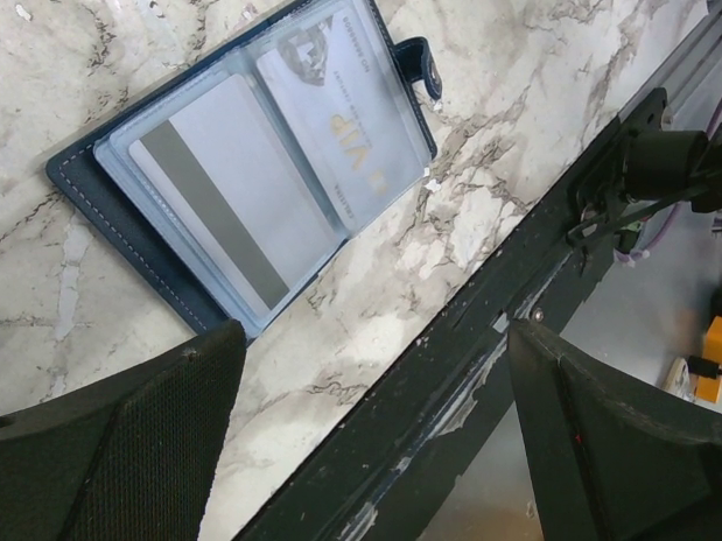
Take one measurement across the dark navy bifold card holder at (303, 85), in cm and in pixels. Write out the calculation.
Physical size ≈ 9.9 cm
Edge pixels: (195, 65), (355, 233)
Size in the image = √((355 - 195)² + (233 - 65)²) = 232 px
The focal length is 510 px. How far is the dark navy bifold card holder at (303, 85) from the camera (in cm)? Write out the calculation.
Depth = focal length · physical size / size in the image = 510 · 9.9 / 232 = 21.8 cm
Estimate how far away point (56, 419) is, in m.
0.08
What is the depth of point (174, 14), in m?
0.18
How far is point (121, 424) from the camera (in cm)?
8.2
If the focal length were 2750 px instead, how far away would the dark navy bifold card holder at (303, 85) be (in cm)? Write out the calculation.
Depth = focal length · physical size / size in the image = 2750 · 9.9 / 232 = 117.3 cm
